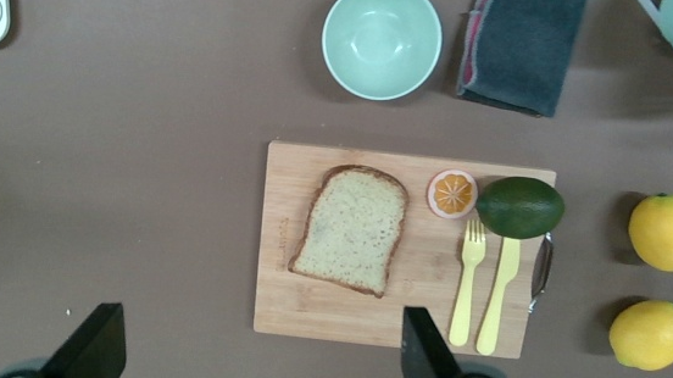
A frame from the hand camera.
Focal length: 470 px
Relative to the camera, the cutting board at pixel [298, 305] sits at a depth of 22.7 inches.
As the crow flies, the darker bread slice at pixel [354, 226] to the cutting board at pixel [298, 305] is 5.2 inches.
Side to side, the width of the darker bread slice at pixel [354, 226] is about 4.3 inches.
